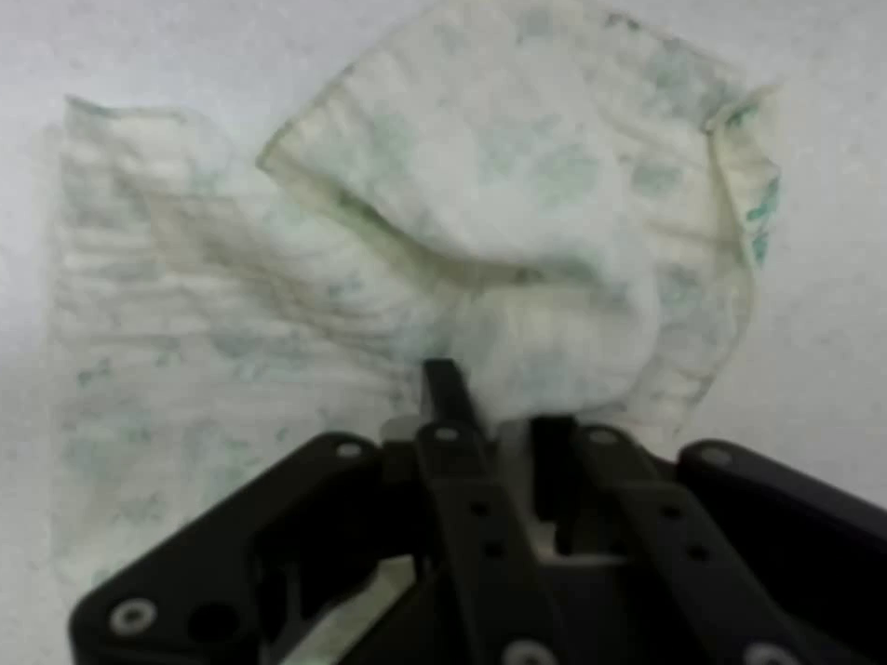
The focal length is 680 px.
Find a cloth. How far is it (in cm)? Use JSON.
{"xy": [497, 215], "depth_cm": 14.4}
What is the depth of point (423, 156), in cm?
14.4
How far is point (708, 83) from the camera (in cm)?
15.5
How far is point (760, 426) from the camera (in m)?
0.19
